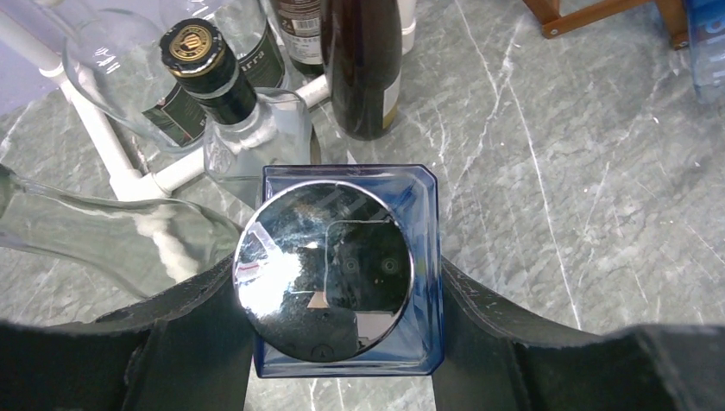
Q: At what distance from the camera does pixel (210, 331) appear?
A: around 3.5 inches
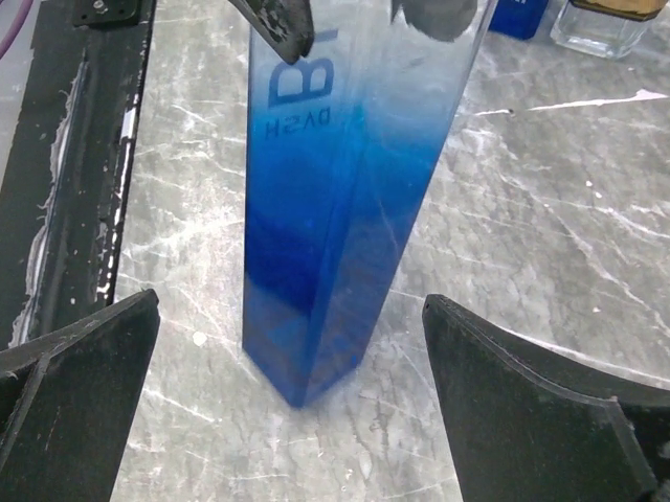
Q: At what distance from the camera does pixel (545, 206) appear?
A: around 13.4 inches
